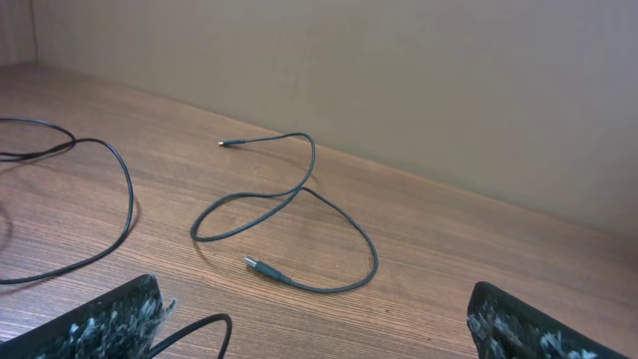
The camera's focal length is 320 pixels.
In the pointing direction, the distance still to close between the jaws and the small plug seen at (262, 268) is 17.6 cm.
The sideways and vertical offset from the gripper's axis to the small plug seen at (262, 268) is 5.6 cm to the left and 14.6 cm down.
